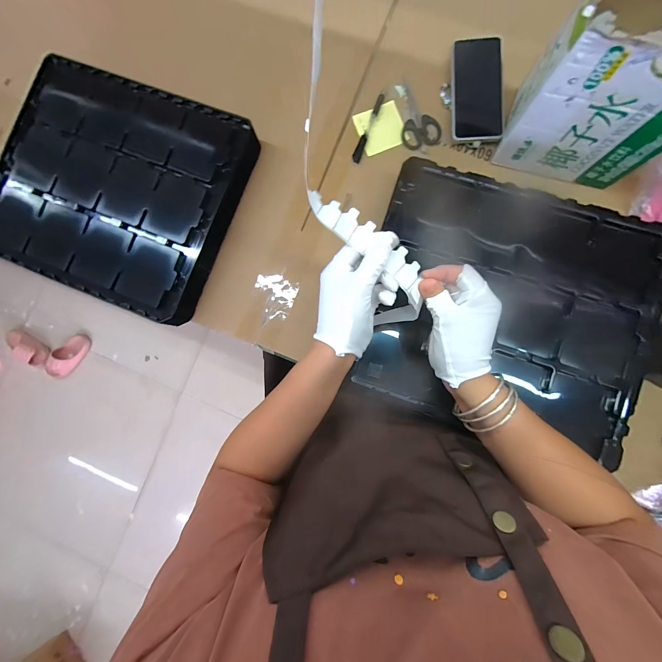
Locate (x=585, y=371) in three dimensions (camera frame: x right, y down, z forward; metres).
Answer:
(0.332, 0.053, 0.397)

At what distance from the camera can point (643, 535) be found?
27.5 cm

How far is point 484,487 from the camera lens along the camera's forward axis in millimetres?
281

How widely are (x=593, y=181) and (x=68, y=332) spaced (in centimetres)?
175.2

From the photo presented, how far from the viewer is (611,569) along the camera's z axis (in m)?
0.22

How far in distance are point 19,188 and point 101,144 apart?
14.9 cm

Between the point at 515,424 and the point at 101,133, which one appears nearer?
the point at 515,424

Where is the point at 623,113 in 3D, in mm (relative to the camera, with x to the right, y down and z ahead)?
(348, -259, 363)

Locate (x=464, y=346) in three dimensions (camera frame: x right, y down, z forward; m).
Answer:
(0.128, 0.015, 0.294)

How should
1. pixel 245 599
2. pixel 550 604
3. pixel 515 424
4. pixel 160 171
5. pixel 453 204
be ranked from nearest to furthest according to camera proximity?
pixel 550 604, pixel 245 599, pixel 515 424, pixel 453 204, pixel 160 171

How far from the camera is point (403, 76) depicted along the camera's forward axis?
1.706 ft

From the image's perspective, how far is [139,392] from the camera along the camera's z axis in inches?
54.32

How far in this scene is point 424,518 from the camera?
0.25 m

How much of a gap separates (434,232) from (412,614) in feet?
1.35

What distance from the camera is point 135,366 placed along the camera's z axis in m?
1.33

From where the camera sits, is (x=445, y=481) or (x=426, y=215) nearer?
(x=445, y=481)

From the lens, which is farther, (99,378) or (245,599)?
(99,378)

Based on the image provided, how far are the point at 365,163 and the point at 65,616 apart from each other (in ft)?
5.99

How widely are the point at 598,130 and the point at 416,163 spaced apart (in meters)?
0.23

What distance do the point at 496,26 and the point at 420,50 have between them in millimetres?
123

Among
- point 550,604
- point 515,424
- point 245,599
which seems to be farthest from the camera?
point 515,424

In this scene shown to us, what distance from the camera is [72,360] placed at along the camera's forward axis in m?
1.30

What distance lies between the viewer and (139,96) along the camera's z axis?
50.0 centimetres
